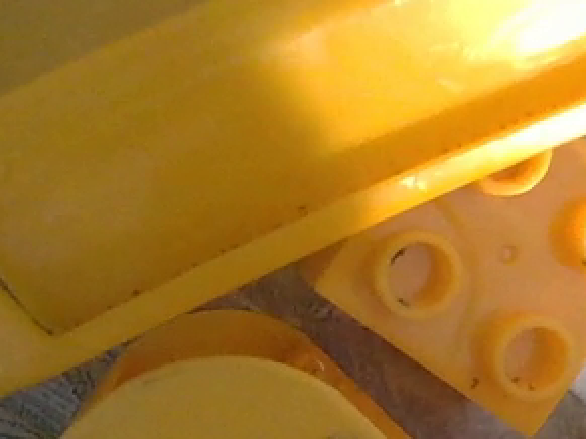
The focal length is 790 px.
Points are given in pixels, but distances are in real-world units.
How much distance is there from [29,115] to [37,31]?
46mm

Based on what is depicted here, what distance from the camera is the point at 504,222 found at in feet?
0.283

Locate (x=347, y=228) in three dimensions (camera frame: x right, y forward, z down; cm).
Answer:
(0.5, 7.0, 0.1)

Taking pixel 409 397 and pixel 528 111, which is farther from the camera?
pixel 409 397

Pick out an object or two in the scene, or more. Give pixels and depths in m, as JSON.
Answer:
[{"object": "square yellow brick", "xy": [502, 288], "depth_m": 0.087}]

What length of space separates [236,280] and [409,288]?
0.024m

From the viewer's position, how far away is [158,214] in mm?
62

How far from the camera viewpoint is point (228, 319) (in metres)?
0.095

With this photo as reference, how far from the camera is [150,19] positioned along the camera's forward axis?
9.7cm

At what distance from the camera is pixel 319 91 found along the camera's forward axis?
0.060m

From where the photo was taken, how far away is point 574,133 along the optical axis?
0.232 ft

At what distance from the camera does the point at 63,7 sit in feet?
0.315

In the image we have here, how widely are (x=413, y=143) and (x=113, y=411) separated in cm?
3.5

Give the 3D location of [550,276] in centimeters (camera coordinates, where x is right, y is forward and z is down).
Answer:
(2.9, 8.7, 0.6)

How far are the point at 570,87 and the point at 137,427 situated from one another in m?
0.048

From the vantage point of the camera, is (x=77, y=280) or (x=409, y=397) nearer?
(x=77, y=280)

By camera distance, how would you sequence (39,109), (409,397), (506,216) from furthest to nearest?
(409,397)
(506,216)
(39,109)

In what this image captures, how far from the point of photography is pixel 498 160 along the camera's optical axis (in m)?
0.070
